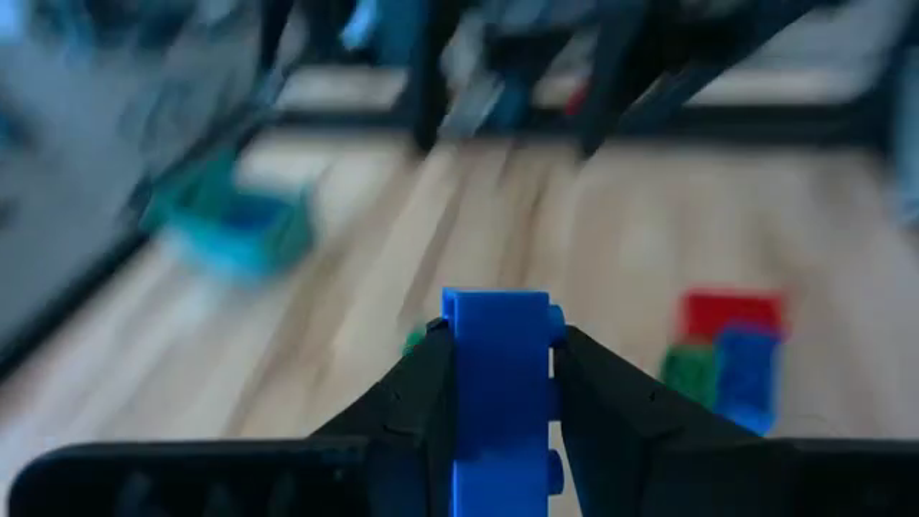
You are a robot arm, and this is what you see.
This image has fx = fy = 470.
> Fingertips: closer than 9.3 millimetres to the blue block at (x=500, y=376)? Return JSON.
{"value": false}
